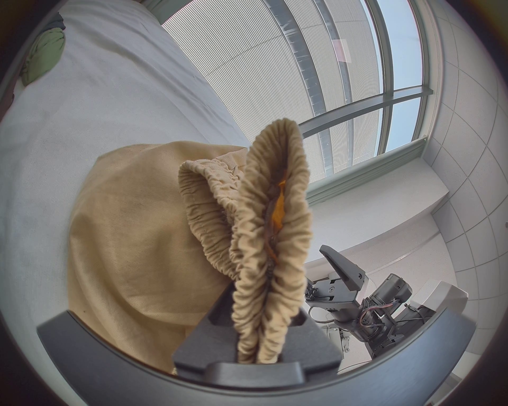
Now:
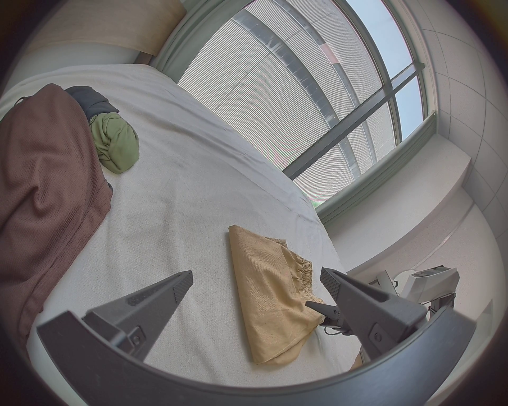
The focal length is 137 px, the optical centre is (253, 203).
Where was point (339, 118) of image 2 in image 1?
[327, 111]
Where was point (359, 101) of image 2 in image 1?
[353, 101]
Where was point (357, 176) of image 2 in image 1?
[329, 174]
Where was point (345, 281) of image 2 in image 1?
on the gripper
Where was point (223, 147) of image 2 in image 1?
[175, 86]
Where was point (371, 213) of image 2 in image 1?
[334, 213]
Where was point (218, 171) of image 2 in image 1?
[146, 101]
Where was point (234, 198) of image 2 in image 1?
[151, 136]
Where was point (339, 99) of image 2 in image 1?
[334, 89]
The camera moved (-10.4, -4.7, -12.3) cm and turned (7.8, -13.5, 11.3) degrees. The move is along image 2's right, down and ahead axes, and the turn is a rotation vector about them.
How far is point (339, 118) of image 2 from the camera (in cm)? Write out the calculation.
Same point in image 1: (327, 111)
Lens distortion: too large to triangulate
Depth ≈ 115.5 cm
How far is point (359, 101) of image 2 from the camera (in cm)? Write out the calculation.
Same point in image 1: (353, 101)
Lens distortion: too large to triangulate
Depth ≈ 101.0 cm
